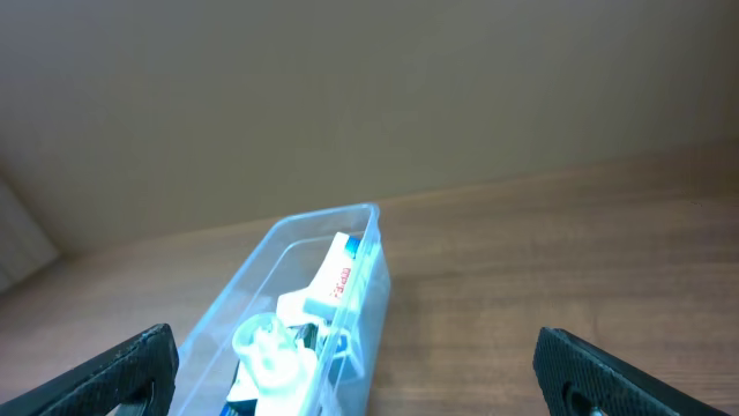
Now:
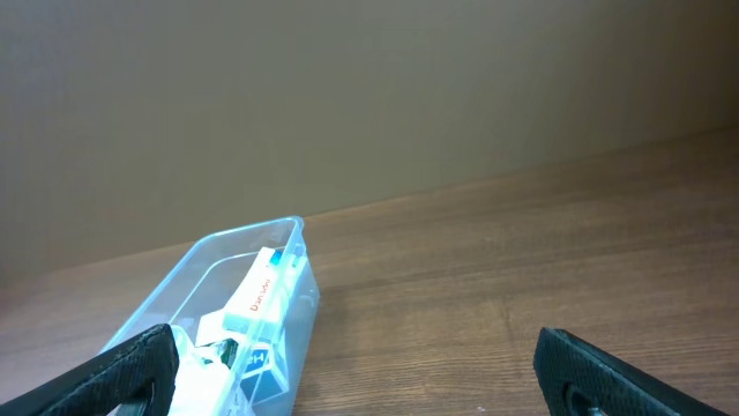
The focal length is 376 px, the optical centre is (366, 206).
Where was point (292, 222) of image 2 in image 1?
[368, 210]
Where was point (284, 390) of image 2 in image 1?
[360, 374]
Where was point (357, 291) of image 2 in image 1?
[429, 281]
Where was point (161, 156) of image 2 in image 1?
[239, 138]
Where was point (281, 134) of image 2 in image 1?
[353, 118]
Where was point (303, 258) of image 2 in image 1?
[377, 245]
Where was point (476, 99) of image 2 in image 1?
[563, 82]
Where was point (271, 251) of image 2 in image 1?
[346, 236]
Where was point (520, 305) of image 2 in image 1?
[610, 311]
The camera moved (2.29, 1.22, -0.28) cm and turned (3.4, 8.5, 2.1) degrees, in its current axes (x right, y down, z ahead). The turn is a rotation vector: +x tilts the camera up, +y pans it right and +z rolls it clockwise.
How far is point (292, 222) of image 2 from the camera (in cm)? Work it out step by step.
Match in image 1: (368, 210)
Lens distortion: small
Corrected for the turn = (368, 210) rotated by (-3.4, -8.5, -2.1) degrees = (312, 234)
Disparity in x = 312 - 292 = 20 px
Pixels from centre = 312 - 366 = -54 px
Depth = (focal length × move right - pixels from centre × move ahead) / disparity = (376 × 2.29 - (-54) × (-0.28)) / 20 = (861.04 - 15.12) / 20 = 845.92 / 20 = 42.3 cm
